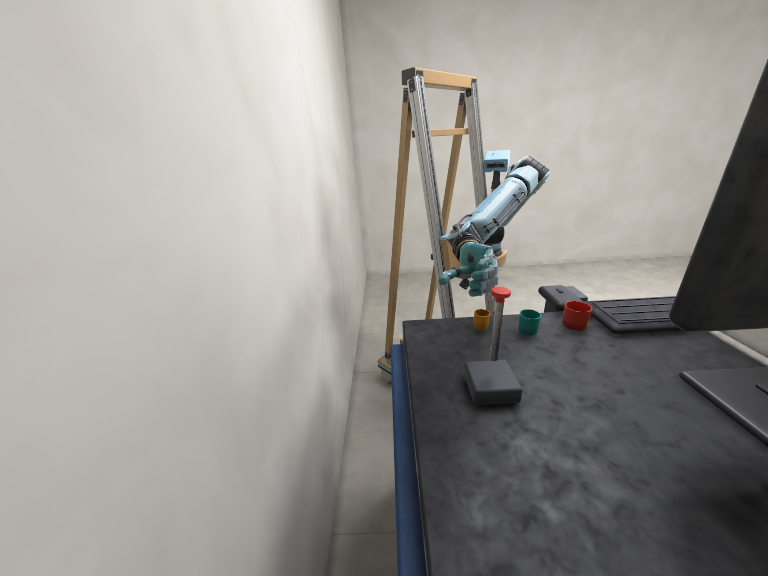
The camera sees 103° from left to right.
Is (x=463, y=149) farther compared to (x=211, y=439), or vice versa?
(x=463, y=149)

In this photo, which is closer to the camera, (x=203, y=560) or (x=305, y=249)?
(x=203, y=560)

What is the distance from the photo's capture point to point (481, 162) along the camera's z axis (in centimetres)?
155.2

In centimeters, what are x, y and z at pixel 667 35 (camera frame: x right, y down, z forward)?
(259.9, -231.5, 278.8)

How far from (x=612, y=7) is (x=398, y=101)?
2.019 metres

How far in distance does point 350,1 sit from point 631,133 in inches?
119.23

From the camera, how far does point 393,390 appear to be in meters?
0.915

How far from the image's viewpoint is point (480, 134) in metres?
1.525

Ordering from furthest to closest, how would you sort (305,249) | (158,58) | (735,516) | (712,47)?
(712,47) → (305,249) → (735,516) → (158,58)

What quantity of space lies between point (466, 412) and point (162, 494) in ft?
2.020

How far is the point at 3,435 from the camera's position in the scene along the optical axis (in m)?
0.246

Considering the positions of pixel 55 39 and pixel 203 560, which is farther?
pixel 203 560

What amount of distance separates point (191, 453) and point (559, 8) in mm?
3998

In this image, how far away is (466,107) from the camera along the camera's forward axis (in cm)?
149.8

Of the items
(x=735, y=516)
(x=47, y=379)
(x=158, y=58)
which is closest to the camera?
(x=47, y=379)

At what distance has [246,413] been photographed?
0.637 m

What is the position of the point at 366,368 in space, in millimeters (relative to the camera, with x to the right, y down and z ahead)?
(-128, 588, 2220)

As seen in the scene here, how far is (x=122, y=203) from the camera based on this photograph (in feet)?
1.211

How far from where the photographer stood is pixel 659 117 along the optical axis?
306.9cm

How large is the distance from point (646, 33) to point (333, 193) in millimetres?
3366

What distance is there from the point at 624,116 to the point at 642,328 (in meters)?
3.211

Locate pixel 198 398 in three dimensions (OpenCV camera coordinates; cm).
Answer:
(-29.7, 17.7, 48.7)

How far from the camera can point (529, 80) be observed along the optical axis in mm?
2936
